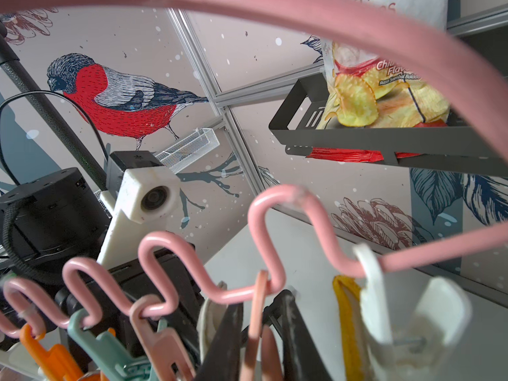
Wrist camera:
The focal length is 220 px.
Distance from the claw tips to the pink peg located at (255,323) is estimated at 2 cm.
